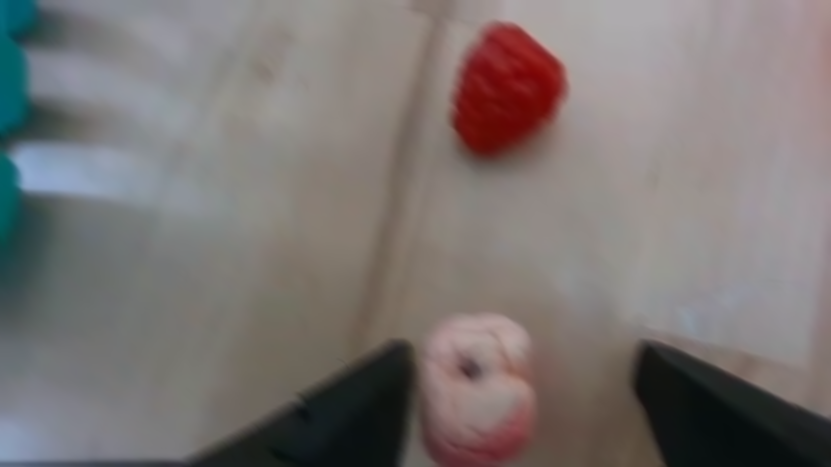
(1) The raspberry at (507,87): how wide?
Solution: 28 millimetres.
